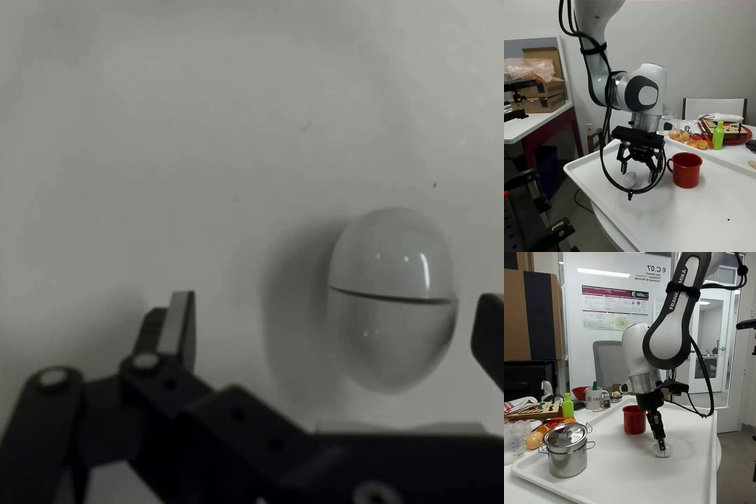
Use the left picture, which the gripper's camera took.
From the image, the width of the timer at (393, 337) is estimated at 0.040 metres.
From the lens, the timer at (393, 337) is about 0.156 metres away.
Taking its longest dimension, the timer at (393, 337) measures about 0.058 metres.
